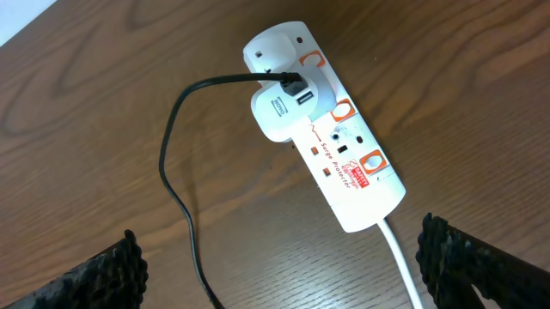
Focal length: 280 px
Q: I need to point straight at the white plug at (284, 112). How much left/right, how much up/down, in mm?
A: 8 mm to the right, 6 mm up
Q: lateral delta fingertips to the strip at (344, 159)
[mm]
A: 63 mm to the right
Q: Along the viewing direction, how far away is the strip at (344, 159), in mm?
A: Approx. 249 mm
Q: Along the direction of approach, how far does the white plug at (284, 112) lie ahead of the tips, in mm?
A: Approx. 149 mm
